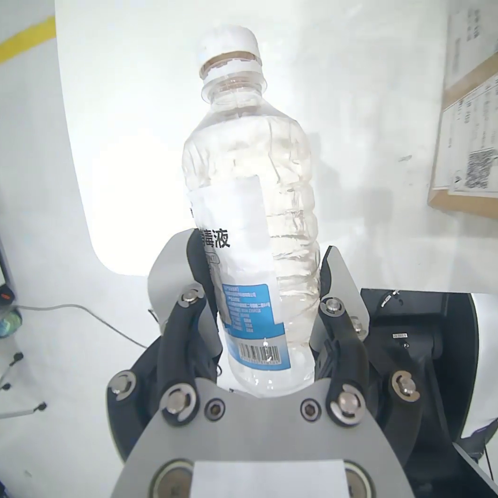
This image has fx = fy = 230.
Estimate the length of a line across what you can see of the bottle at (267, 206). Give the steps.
Actual size ≈ 5.5 cm
Edge pixels: (195, 222), (313, 197)
Size in the image = √((313 - 195)² + (222 - 197)²) = 121 px
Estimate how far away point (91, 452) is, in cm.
153.4
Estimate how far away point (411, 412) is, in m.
0.06
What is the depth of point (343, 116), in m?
0.24
